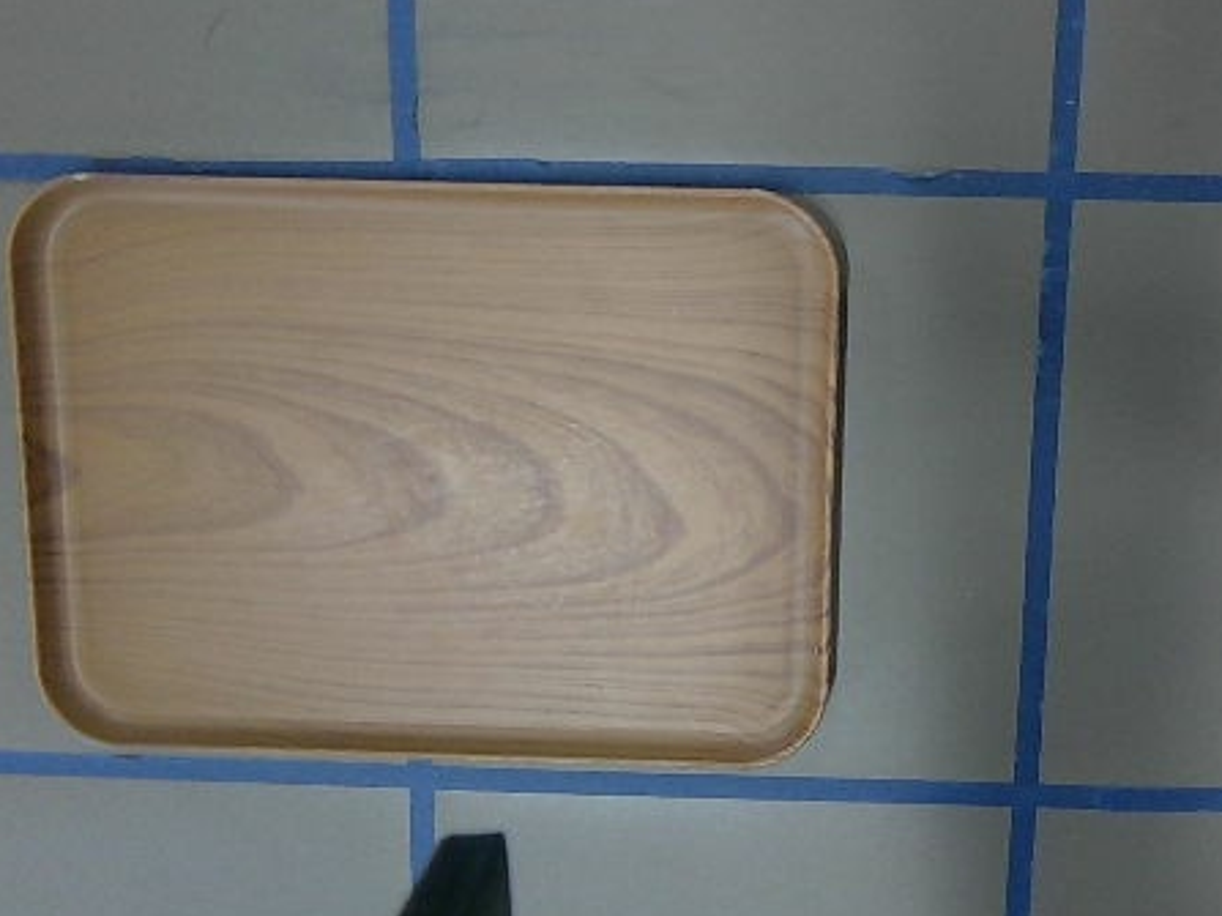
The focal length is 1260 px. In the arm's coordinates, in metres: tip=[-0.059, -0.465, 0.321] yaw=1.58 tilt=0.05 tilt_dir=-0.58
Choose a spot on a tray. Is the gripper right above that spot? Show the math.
Tray: pixel (408, 468)
Spot straight below the gripper: (846, 431)
Error right in the picture ≈ -0.169 m
Error up in the picture ≈ -0.013 m
Picture right, in the arm's axes = (cos(yaw), sin(yaw)) = (cos(1.58), sin(1.58)) = (-0.009, 1.000)
Picture up, in the arm's axes = (-sin(yaw), cos(yaw)) = (-1.000, -0.009)
Move = error right × picture right + error up × picture up = -0.169 × (-0.009, 1.000) + (-0.013) × (-1.000, -0.009) = (0.015, -0.169) m
Goal = tip + move = (-0.059, -0.465) + (0.015, -0.169) = (-0.044, -0.634) m
Length of the move = √(0.015² + (-0.169)²) = 0.170 m
Lined up (within 0.02 m)? 0.170 ≥ 0.02, so no
